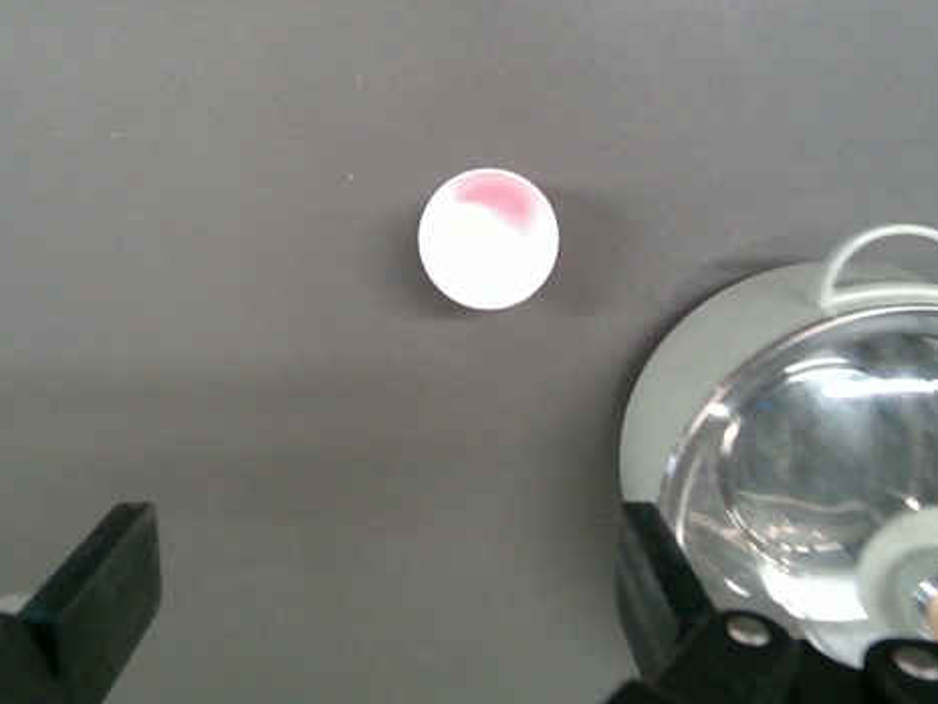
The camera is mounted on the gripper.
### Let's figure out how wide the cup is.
8.2 cm.

